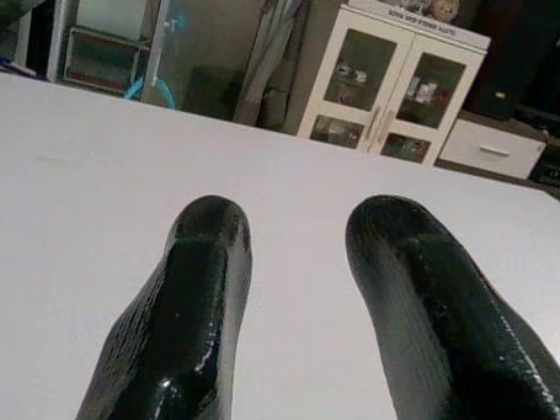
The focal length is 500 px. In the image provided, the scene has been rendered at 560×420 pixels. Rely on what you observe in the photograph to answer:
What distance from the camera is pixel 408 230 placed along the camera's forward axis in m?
0.087

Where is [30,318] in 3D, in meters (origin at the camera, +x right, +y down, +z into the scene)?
(-0.117, 0.051, 0.230)

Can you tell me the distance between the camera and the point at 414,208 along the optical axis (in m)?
0.095

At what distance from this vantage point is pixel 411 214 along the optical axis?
3.66 inches

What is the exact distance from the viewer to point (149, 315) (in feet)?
0.214

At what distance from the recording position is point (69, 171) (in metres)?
0.372

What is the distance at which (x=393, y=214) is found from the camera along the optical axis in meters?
0.094

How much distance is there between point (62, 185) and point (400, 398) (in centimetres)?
32.3

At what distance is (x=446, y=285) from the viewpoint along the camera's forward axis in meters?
0.071

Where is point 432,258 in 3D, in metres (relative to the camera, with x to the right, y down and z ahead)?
(0.023, 0.007, 0.077)

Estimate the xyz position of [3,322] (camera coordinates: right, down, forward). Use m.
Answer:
(-0.126, 0.051, 0.224)

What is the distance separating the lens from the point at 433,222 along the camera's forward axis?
3.61 inches

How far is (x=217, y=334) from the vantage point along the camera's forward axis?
63 millimetres

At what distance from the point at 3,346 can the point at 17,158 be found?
0.648 feet
